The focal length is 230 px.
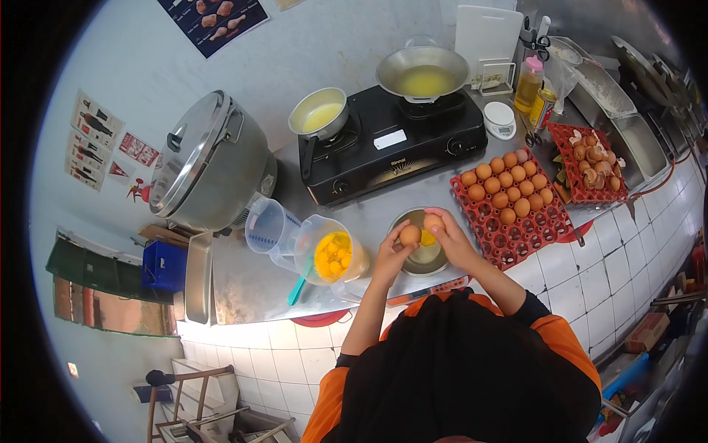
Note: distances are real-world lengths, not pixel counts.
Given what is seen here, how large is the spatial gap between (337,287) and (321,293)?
0.679 ft

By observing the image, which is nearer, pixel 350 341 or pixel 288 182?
pixel 350 341

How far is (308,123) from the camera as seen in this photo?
2.231ft

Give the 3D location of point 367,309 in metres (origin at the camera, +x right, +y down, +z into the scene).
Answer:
(-0.017, 0.177, 0.427)

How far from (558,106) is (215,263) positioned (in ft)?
5.238

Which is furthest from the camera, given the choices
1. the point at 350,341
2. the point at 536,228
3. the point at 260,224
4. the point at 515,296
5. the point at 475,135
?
the point at 260,224

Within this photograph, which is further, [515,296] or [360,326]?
[360,326]

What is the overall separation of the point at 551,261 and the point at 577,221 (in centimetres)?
92.2

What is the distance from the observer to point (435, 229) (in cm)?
42.8

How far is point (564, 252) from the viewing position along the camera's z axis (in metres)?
1.123

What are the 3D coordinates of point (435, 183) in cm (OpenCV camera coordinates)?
(23.3, -14.3, 86.5)

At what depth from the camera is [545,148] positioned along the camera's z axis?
59.1 cm

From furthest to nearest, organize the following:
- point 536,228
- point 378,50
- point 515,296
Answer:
point 378,50, point 536,228, point 515,296

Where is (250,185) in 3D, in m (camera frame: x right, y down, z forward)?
(-0.423, -0.114, 0.670)

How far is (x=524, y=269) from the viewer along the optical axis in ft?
3.884

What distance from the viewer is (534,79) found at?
18.94 inches

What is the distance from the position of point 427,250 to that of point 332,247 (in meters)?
0.266

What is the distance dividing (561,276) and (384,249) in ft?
4.575

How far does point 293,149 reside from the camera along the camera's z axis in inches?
33.16

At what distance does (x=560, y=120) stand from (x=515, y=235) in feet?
1.772

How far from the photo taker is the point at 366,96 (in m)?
0.702

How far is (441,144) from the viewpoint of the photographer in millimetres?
615

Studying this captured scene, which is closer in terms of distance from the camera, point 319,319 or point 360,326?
point 360,326
